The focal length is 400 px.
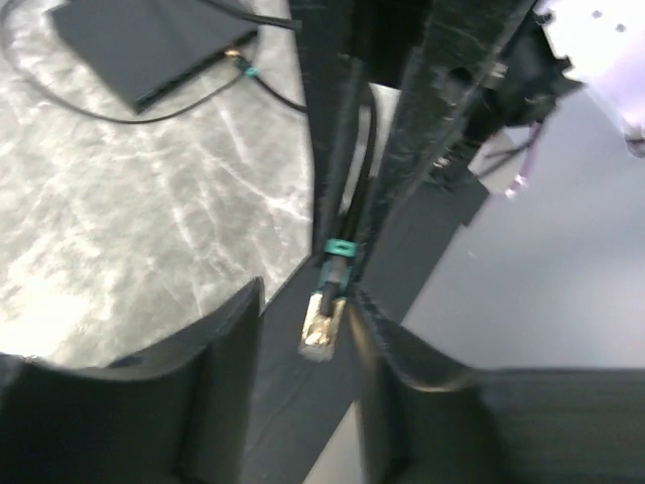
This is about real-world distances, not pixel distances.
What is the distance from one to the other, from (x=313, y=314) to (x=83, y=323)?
0.810 ft

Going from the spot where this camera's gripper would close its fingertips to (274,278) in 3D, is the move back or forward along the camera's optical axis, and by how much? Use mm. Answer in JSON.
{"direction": "forward", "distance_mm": 217}

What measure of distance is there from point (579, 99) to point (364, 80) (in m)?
0.64

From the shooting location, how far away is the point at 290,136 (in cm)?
40.6

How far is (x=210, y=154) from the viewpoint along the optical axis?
37.0cm

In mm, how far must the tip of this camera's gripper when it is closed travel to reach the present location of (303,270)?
227

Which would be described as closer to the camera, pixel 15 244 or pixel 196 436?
pixel 196 436

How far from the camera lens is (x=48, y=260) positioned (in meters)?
0.30

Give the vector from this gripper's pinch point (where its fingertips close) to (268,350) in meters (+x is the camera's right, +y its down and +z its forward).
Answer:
(-0.040, 0.075, 0.197)

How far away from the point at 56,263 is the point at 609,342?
62.3 centimetres

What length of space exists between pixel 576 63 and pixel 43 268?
0.48 metres

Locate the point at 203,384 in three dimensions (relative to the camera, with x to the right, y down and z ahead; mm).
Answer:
(-22, 26, 73)

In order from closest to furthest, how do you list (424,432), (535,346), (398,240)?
(424,432)
(398,240)
(535,346)

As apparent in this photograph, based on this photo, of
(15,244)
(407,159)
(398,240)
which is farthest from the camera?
(398,240)

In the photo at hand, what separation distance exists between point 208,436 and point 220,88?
0.38 meters

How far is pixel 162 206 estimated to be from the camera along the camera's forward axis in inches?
13.54

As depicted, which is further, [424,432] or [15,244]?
[15,244]

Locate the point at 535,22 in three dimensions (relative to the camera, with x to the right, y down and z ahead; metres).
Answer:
(0.194, -0.201, 0.353)

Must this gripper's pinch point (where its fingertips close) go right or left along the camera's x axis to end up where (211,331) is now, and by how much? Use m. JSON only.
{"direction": "left", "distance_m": 0.021}

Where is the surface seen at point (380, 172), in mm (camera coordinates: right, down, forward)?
(18, -21, 117)

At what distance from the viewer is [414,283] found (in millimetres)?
417

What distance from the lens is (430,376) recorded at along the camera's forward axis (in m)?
0.07

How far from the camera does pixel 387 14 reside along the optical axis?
116 millimetres

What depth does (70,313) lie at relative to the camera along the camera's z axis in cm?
30.1

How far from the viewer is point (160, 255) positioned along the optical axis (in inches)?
13.16

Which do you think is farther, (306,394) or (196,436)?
(306,394)

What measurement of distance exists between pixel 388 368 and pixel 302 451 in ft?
1.00
